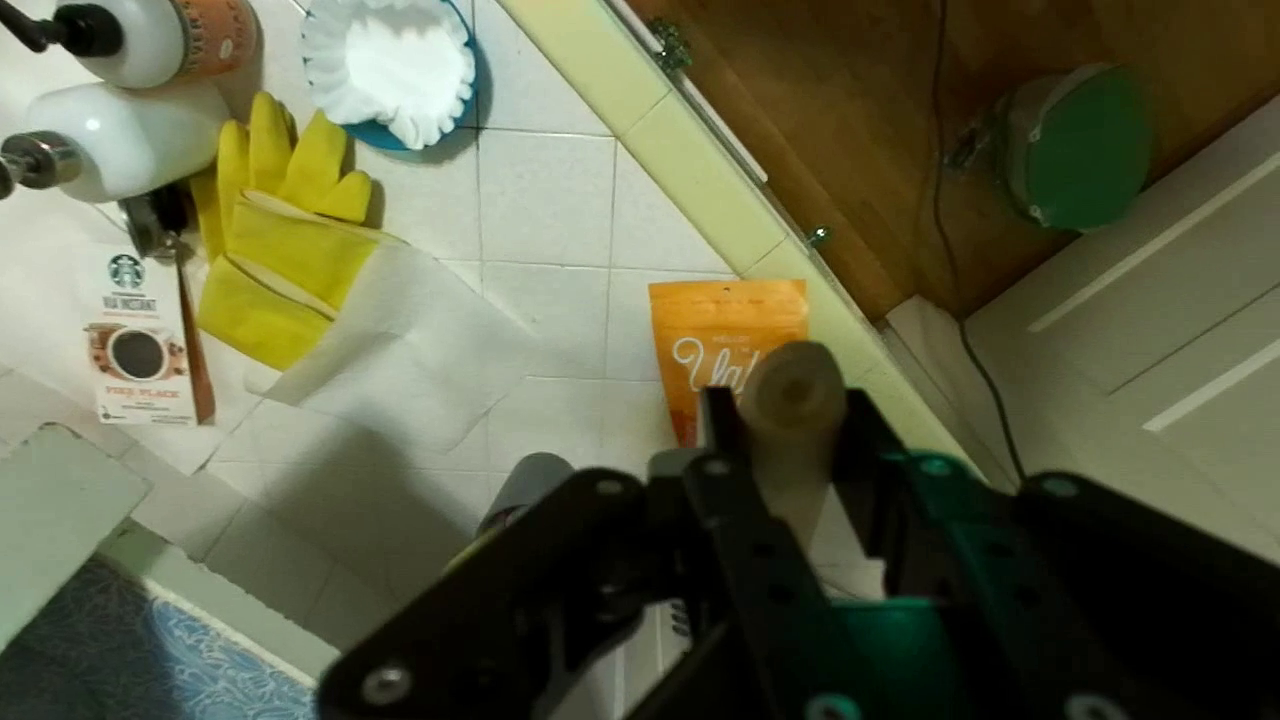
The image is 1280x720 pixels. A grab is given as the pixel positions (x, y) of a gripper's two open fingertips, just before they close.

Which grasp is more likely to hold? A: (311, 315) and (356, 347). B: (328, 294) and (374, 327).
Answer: A

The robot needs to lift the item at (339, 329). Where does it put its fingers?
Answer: [[295, 341], [331, 369]]

